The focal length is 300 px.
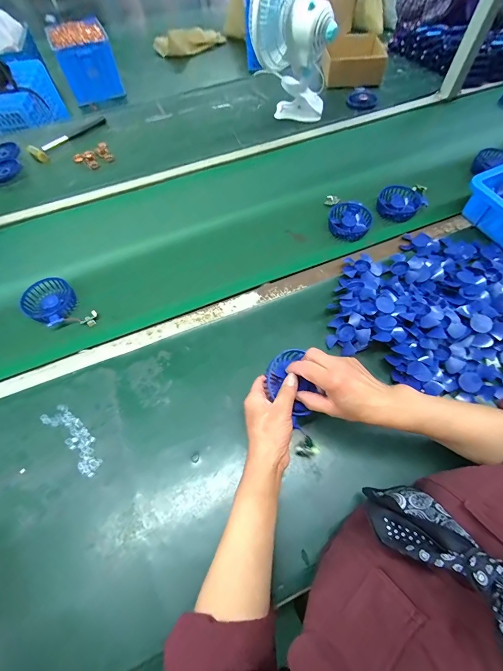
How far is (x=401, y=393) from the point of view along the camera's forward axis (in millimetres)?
367

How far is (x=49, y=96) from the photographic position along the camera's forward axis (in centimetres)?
138.8

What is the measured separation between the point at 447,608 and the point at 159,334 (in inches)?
19.11

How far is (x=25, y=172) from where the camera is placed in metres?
0.79

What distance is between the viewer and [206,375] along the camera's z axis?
1.633ft

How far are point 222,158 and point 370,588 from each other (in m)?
0.91

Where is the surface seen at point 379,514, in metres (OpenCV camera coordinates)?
(0.127, 0.177, 0.300)

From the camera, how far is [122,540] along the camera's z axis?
0.39 m

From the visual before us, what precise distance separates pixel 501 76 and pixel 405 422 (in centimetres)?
131.6

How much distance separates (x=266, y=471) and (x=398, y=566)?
0.489 feet

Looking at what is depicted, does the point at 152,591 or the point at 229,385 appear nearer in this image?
the point at 152,591

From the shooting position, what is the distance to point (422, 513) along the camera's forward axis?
287 mm

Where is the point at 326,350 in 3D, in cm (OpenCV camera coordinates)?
(12.9, 2.6, 52.0)

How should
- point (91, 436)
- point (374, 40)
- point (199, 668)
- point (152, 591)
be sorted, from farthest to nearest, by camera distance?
point (374, 40)
point (91, 436)
point (152, 591)
point (199, 668)

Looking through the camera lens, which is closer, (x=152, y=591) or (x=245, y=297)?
(x=152, y=591)

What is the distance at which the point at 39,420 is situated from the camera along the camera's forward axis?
463mm

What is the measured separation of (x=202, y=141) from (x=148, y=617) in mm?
1016

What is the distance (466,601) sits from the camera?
0.21m

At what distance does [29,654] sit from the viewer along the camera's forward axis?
0.34 m

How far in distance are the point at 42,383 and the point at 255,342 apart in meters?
0.36

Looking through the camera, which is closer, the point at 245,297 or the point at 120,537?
the point at 120,537

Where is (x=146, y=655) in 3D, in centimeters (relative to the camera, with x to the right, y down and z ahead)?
(-11.8, 35.9, 34.0)

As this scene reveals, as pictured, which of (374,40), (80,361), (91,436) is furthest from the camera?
(374,40)
